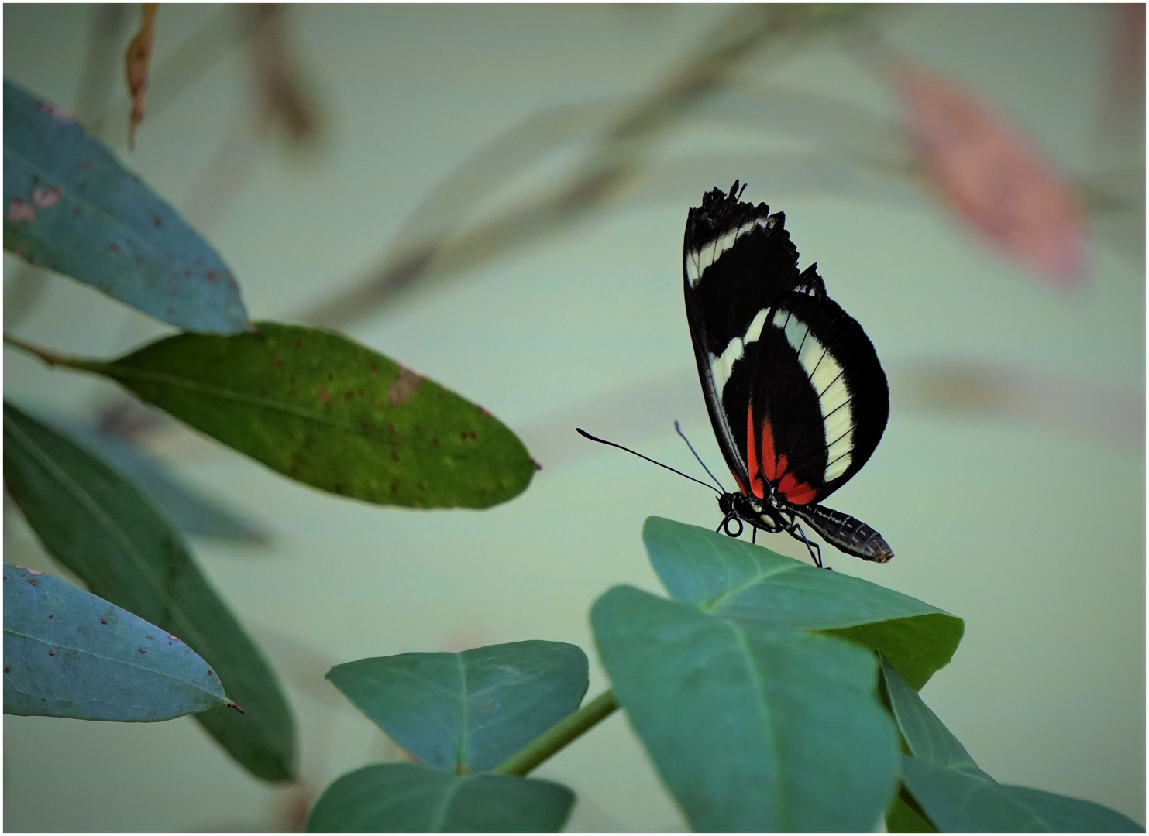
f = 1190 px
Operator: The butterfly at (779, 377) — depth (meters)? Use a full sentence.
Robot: The estimated depth of the butterfly at (779, 377) from the camera is 0.136 meters.
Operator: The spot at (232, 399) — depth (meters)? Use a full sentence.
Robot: The estimated depth of the spot at (232, 399) from the camera is 0.122 meters.
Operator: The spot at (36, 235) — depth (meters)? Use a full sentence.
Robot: The estimated depth of the spot at (36, 235) from the camera is 0.114 meters.
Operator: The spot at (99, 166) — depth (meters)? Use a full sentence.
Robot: The estimated depth of the spot at (99, 166) from the camera is 0.118 meters.
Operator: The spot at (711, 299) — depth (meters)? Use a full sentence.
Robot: The estimated depth of the spot at (711, 299) from the camera is 0.135 meters.
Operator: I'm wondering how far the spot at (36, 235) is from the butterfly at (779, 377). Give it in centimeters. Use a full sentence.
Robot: A straight line from the butterfly at (779, 377) to the spot at (36, 235) would be 8.0 centimeters long.
